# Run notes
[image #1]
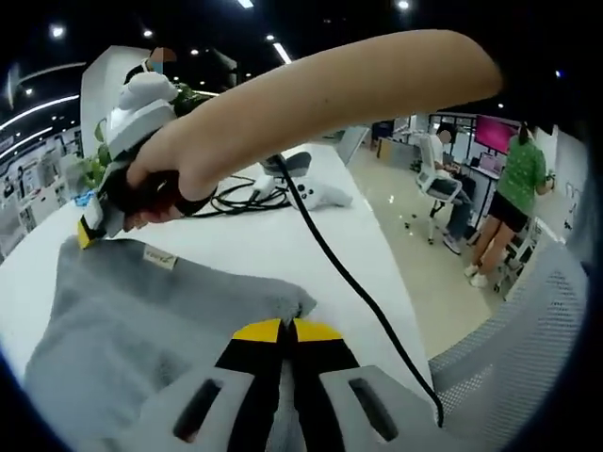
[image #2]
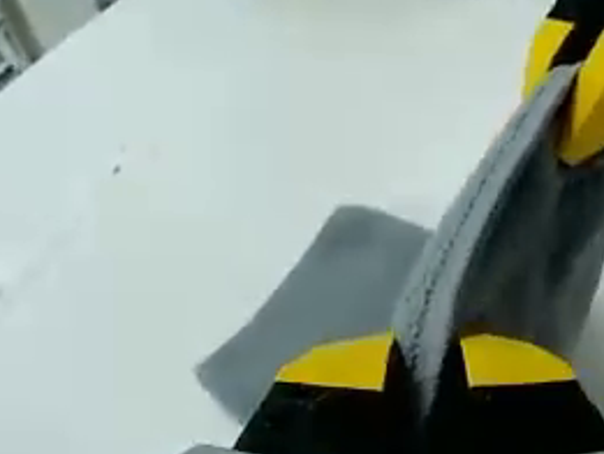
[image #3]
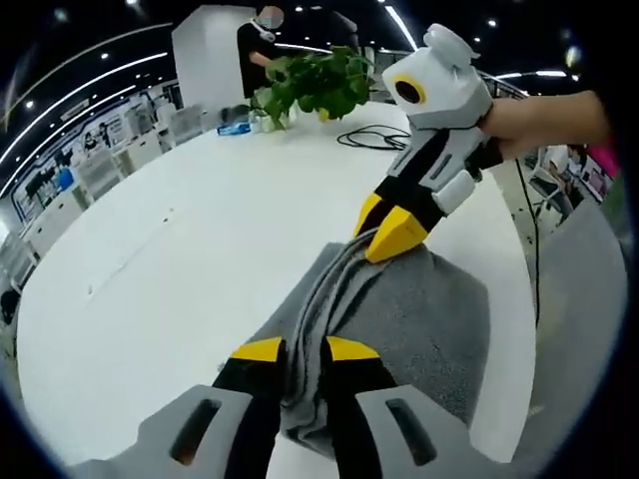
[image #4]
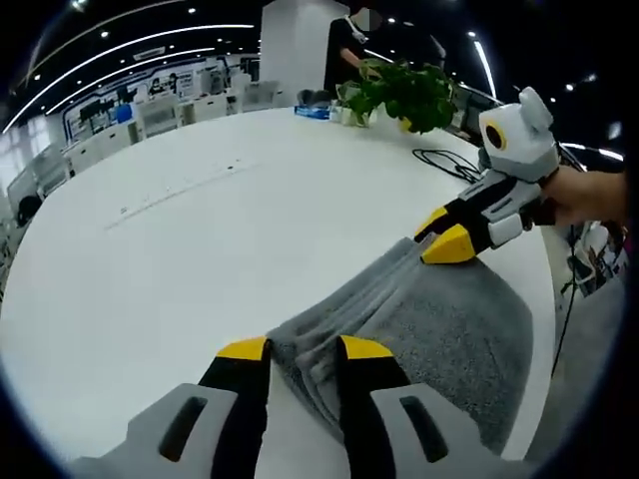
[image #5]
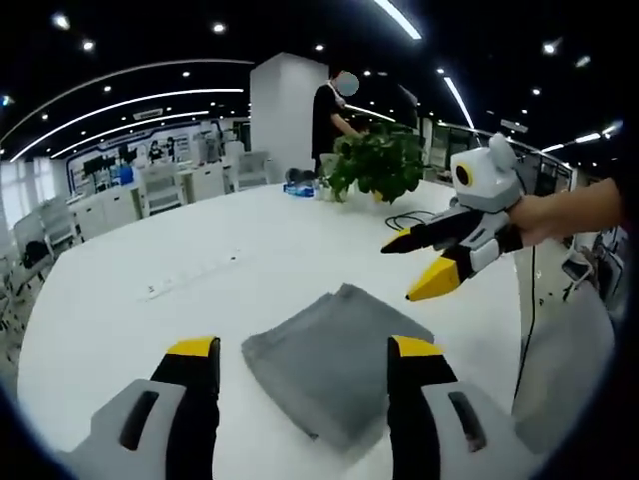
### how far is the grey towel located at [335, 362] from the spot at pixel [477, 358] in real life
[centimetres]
21.9

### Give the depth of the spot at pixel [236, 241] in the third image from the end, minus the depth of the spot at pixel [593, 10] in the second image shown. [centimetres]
12.5

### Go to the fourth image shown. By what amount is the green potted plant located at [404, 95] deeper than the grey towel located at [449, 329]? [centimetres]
32.9

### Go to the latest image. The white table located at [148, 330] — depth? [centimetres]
24.4

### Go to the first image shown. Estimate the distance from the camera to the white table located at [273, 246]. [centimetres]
29.7

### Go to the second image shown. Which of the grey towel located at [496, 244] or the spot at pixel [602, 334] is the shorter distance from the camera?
grey towel located at [496, 244]

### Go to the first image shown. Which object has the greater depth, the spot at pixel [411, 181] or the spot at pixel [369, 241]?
spot at pixel [411, 181]

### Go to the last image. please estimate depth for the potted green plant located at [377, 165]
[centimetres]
63.6

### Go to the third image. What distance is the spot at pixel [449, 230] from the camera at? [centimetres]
26.4

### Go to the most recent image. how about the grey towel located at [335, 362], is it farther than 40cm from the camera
no

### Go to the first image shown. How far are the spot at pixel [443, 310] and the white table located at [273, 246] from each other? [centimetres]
146.4

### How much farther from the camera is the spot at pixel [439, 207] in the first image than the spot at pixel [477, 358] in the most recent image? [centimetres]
159.7

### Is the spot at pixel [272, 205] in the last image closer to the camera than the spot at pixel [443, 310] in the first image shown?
yes

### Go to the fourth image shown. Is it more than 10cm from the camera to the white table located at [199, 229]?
yes

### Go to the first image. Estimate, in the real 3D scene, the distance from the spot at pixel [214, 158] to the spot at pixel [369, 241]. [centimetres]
28.1

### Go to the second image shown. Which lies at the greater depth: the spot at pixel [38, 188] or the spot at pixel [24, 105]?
spot at pixel [24, 105]

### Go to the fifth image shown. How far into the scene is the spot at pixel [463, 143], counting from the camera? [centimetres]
445.3

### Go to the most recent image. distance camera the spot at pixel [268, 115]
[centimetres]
309.2

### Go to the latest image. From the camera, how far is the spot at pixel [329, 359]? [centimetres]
22.8

